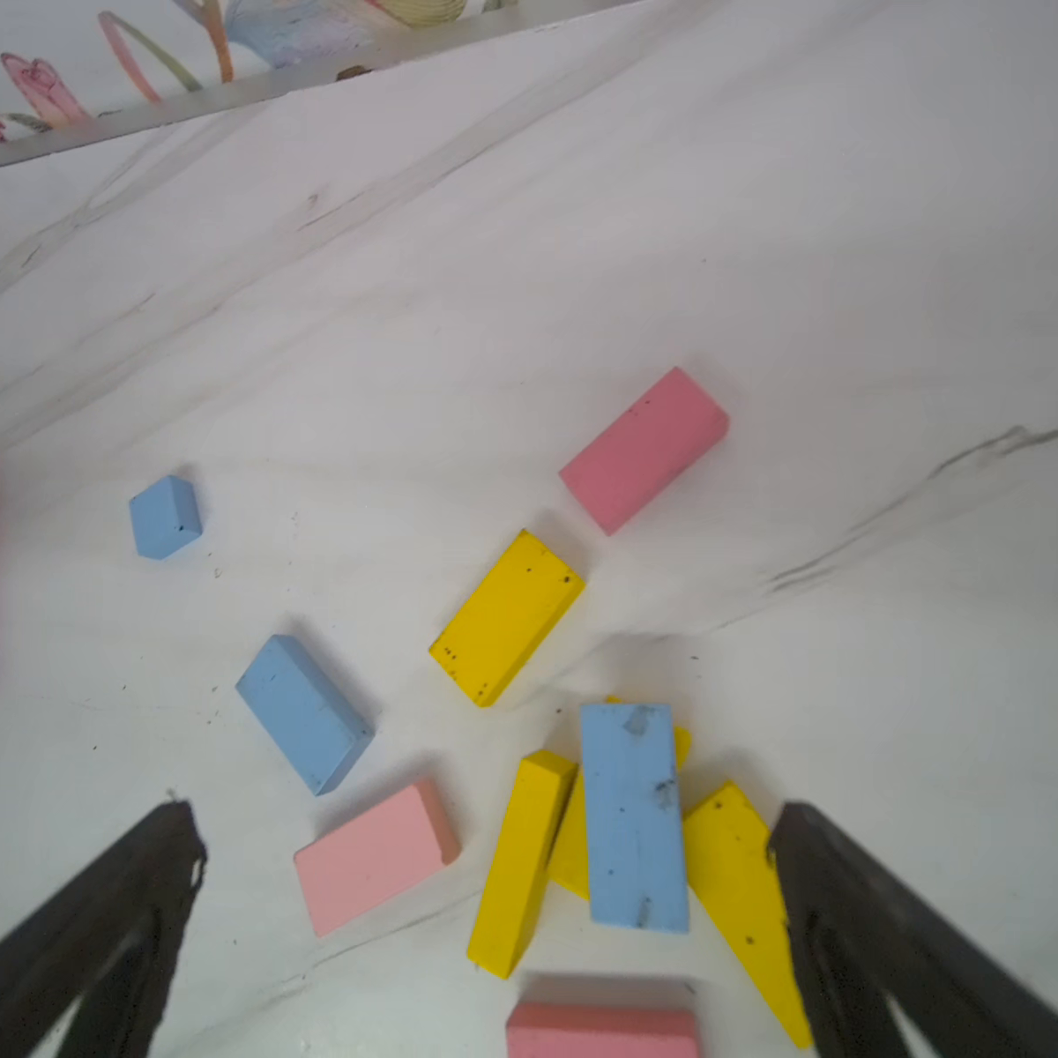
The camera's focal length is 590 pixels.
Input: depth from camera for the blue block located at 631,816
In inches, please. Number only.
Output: 7.3
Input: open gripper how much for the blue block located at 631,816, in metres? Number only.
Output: 0.029
